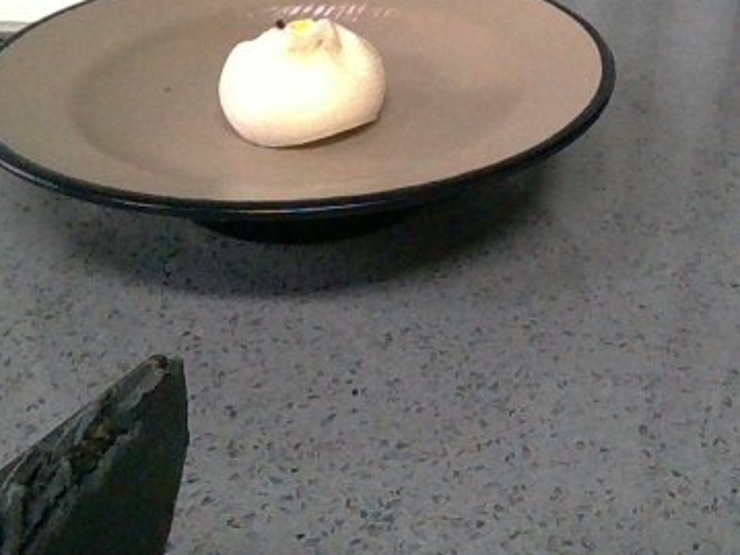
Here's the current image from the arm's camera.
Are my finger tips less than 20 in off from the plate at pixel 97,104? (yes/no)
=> yes
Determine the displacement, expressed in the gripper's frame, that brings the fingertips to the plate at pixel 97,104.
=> 5.3 in left, 2.1 in down, 8.0 in forward
